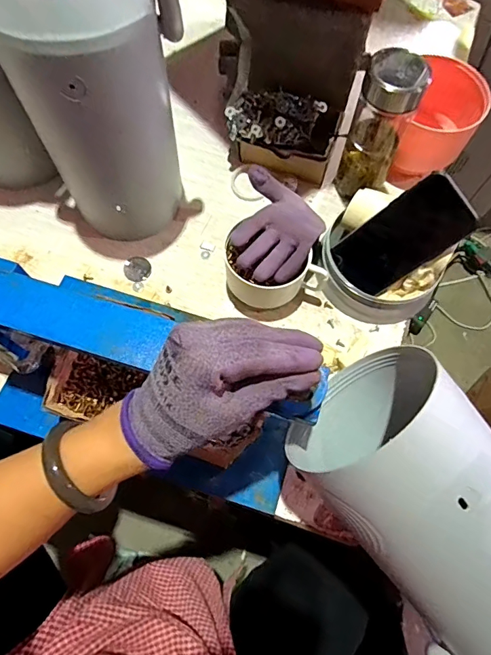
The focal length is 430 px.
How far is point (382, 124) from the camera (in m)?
0.53
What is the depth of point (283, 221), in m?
0.51
